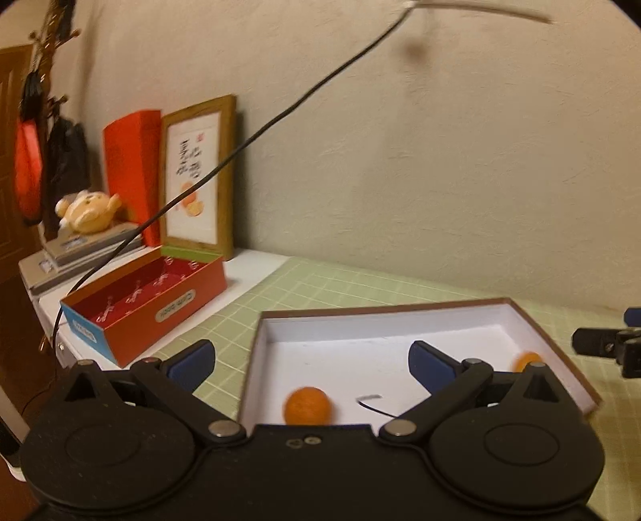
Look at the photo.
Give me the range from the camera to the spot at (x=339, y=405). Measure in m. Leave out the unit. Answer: 0.262
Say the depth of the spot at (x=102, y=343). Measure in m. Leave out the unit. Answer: 0.288
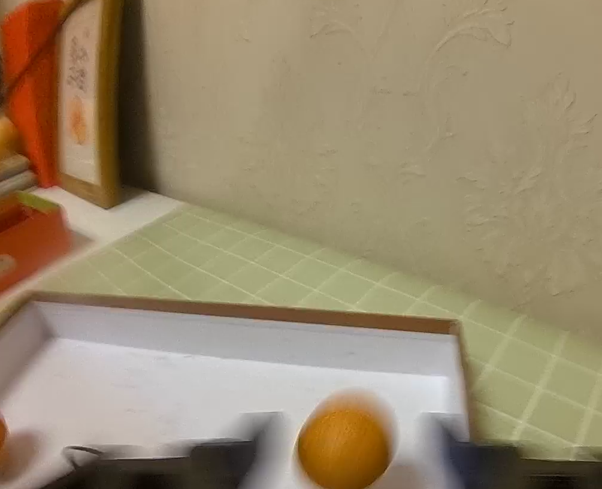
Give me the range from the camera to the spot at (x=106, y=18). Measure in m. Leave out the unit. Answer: 0.507
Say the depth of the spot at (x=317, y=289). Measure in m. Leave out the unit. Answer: 0.361
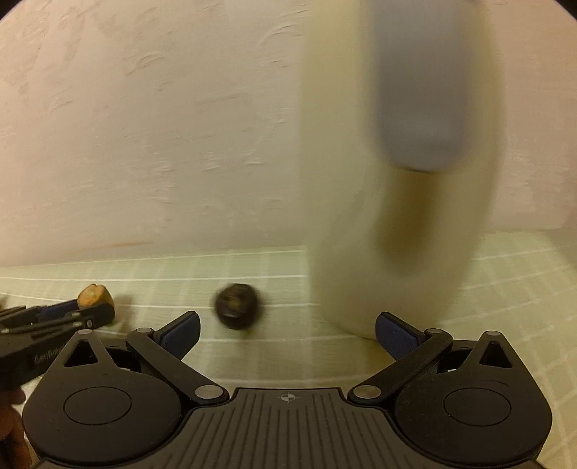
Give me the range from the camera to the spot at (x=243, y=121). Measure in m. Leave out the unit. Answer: 0.215
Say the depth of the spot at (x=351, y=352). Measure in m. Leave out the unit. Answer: 0.181
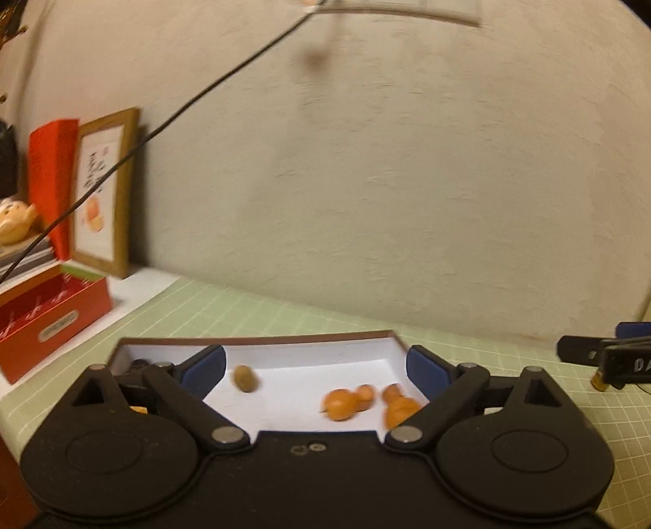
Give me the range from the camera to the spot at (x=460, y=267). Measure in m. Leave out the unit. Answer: 0.423
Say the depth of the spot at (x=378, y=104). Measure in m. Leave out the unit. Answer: 0.378
